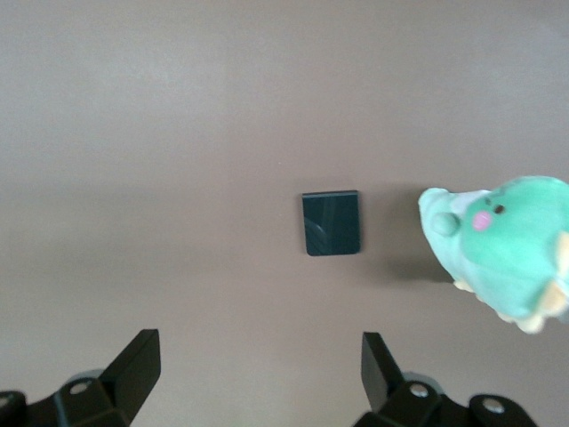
**Question:** Q: how far are the fingertips from the green dinosaur plush at (500, 240)? A rough figure will do.
**Answer:** 9 inches

